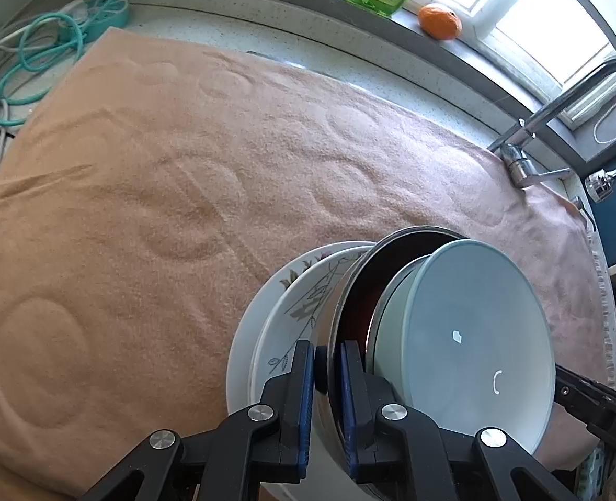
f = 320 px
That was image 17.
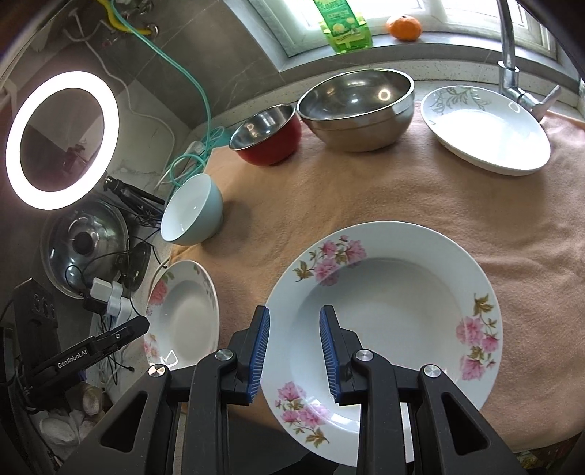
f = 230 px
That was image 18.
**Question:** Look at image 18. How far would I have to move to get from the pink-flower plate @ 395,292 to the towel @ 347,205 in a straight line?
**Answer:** 0.105 m

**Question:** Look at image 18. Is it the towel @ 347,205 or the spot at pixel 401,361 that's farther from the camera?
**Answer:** the towel @ 347,205

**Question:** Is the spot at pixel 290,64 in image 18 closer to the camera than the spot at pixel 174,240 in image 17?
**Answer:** nope

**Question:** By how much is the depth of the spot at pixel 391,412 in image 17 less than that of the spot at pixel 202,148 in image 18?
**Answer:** 0.407 m

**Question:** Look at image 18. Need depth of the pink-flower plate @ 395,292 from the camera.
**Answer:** 0.170 m

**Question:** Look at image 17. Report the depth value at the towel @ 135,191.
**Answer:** 0.216 m

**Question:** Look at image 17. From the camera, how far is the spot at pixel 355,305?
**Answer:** 0.129 m

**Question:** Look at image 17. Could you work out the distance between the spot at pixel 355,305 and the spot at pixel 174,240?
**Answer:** 0.144 m

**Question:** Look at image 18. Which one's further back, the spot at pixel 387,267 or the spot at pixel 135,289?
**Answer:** the spot at pixel 135,289

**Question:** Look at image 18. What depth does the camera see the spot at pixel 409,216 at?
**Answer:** 0.195 m

